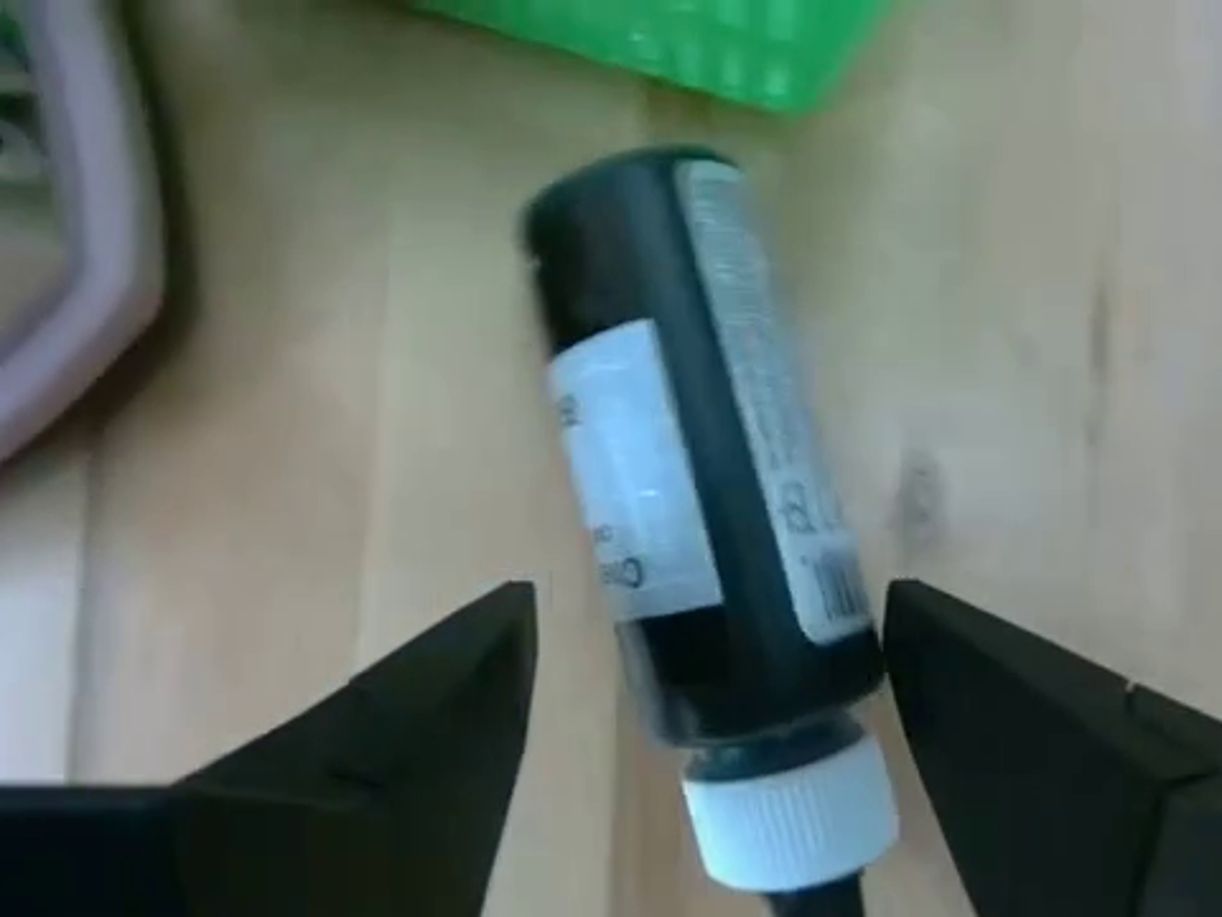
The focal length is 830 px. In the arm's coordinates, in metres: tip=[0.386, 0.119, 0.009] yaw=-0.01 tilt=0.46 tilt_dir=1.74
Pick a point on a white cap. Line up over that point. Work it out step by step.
White cap: pixel (793, 816)
Going straight down, the gripper lands at: (717, 610)
Error right in the picture ~ 0.008 m
Error up in the picture ~ -0.023 m
Picture right, in the arm's axes = (cos(yaw), sin(yaw)) = (cos(-0.01), sin(-0.01)) = (1.000, -0.010)
Picture up, in the arm's axes = (-sin(yaw), cos(yaw)) = (0.010, 1.000)
Move = error right * picture right + error up * picture up = 0.008 * (1.000, -0.010) + (-0.023) * (0.010, 1.000) = (0.008, -0.023) m
New position = tip + move = (0.386, 0.119) + (0.008, -0.023) = (0.394, 0.096) m
Length of the move = sqrt(0.008**2 + (-0.023)**2) = 0.024 m
Lined up before moving (within 0.02 m)? 0.024 >= 0.02, so no
